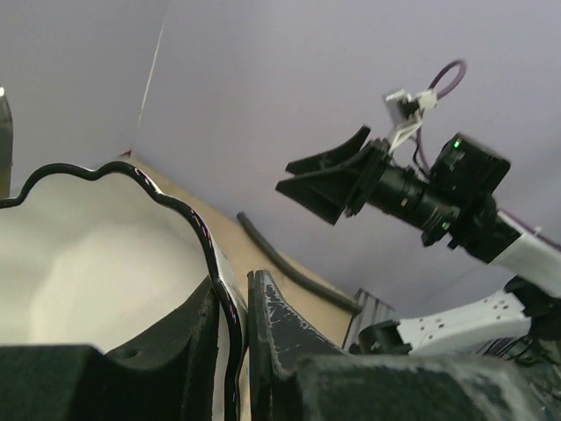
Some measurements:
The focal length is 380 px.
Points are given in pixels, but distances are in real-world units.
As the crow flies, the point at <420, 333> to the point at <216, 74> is 0.71 metres.
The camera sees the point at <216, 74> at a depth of 0.90 metres.
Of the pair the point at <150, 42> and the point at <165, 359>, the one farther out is the point at <150, 42>.
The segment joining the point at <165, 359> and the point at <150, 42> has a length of 0.99 metres.
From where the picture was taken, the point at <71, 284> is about 0.17 metres away.
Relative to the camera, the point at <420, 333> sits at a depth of 0.62 metres.
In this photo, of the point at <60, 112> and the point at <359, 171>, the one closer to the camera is the point at <359, 171>.
